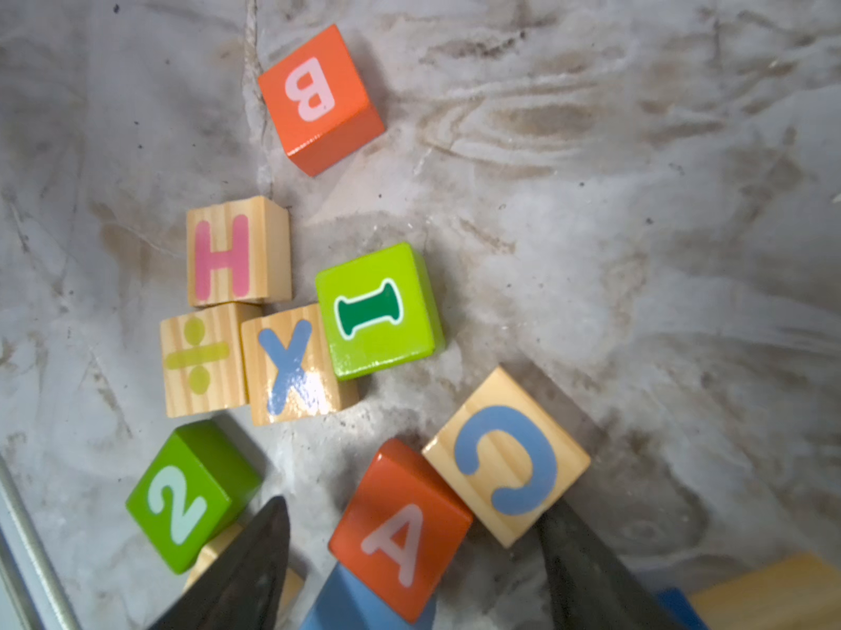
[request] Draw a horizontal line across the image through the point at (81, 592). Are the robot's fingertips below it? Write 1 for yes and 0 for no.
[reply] 0
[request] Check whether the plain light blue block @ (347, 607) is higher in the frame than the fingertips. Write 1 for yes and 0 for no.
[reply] 0
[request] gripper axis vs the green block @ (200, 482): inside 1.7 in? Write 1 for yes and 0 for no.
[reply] 0
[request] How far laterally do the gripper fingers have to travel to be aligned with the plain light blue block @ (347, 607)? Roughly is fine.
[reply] left 2 cm
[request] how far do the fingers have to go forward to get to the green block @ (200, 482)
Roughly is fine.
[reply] 1 cm
